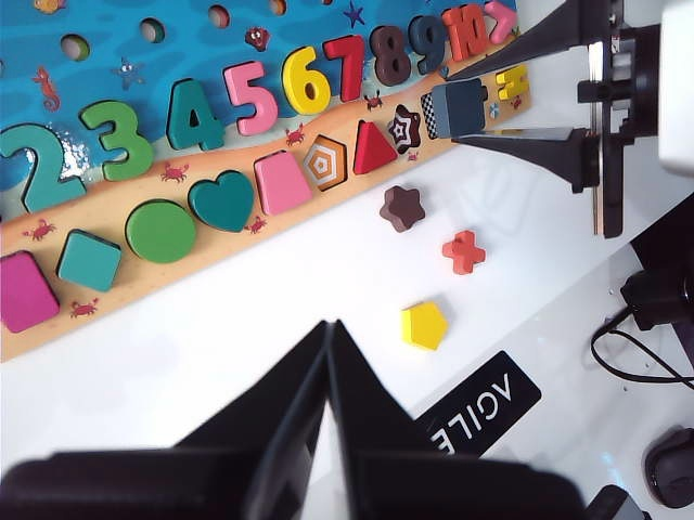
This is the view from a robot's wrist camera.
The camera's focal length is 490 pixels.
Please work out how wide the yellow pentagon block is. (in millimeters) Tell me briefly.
34 mm wide.
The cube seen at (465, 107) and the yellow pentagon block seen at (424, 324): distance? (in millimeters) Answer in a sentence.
I'd say 140 mm.
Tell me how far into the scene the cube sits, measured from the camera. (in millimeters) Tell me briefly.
About 288 mm from the camera.
